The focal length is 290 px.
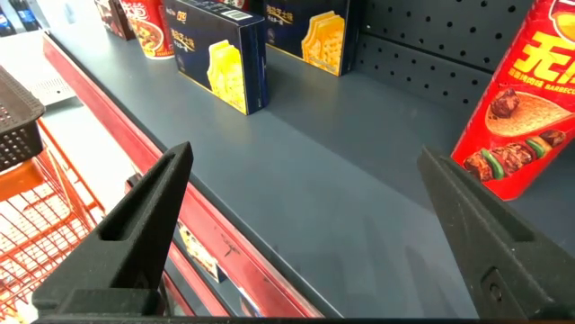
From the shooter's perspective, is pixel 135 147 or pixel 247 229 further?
pixel 135 147

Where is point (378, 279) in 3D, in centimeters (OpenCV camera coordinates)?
(6.8, 8.9, 21.9)

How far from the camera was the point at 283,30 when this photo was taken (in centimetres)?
47.1

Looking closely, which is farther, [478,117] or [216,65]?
[216,65]

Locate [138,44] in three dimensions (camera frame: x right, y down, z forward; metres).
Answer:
(-0.258, -0.200, 0.510)

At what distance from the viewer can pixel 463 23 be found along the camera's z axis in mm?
333

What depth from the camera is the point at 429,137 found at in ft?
1.10

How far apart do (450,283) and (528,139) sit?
0.444ft

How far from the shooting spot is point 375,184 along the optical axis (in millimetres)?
285

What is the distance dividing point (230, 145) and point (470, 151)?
9.53 inches

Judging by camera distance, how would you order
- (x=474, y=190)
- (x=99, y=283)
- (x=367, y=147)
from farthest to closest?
(x=367, y=147) > (x=474, y=190) > (x=99, y=283)

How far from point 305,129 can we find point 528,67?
0.21 m

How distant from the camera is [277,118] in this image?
1.187 ft

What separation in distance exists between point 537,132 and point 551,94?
0.108 feet

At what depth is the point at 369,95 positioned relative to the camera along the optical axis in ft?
1.31

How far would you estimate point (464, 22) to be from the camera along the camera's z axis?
0.33 m

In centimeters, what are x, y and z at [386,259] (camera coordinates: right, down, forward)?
(7.8, 7.8, 23.0)

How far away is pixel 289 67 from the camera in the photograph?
448 mm

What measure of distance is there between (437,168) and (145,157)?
322 millimetres

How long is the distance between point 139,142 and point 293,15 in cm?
28.4

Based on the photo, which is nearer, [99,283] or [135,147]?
[99,283]

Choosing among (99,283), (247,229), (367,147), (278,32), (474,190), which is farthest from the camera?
(278,32)

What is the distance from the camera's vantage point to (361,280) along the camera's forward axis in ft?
0.72
